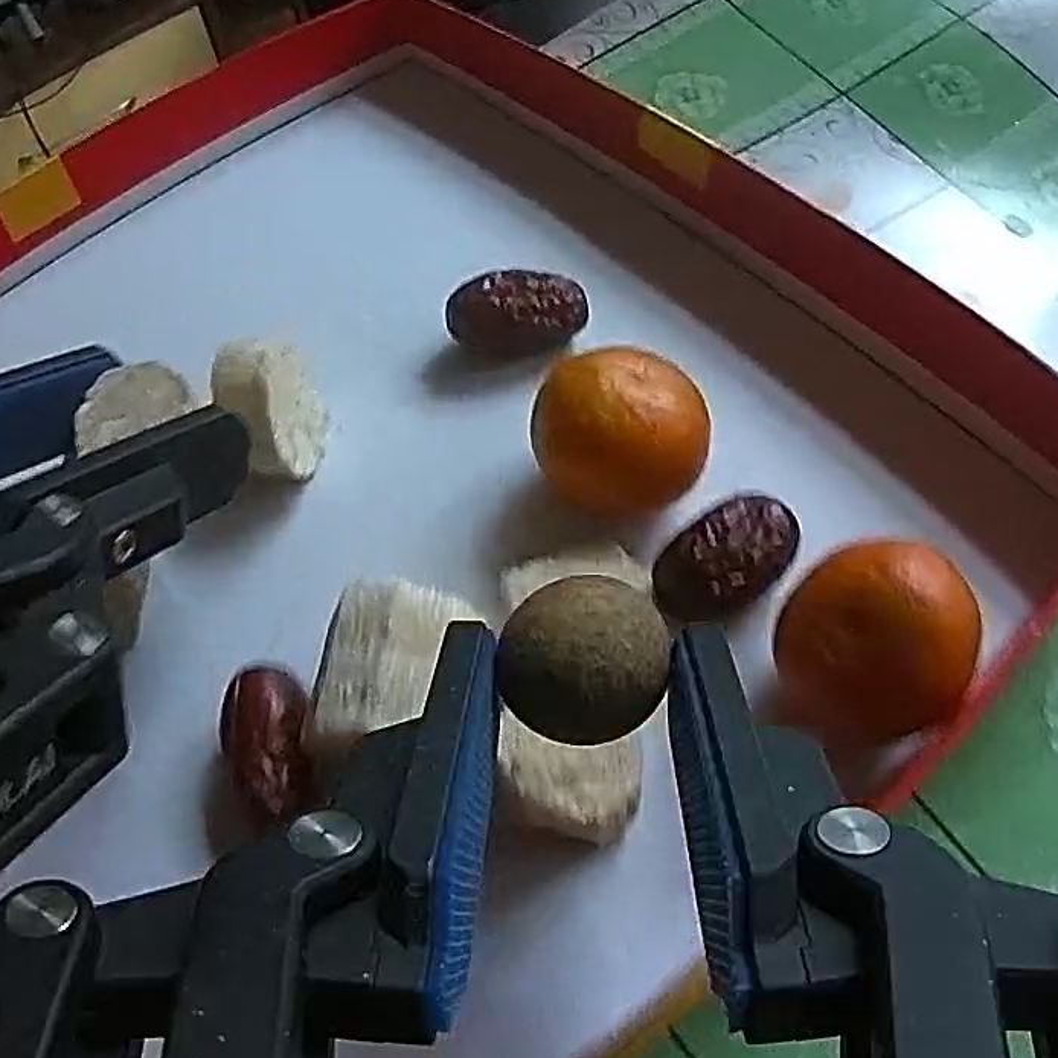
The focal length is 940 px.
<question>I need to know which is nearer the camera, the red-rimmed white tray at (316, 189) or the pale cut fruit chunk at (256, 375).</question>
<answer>pale cut fruit chunk</answer>
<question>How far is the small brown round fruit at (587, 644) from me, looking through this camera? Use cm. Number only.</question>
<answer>11.5</answer>
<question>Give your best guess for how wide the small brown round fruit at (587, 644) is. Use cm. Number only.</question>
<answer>2.1</answer>
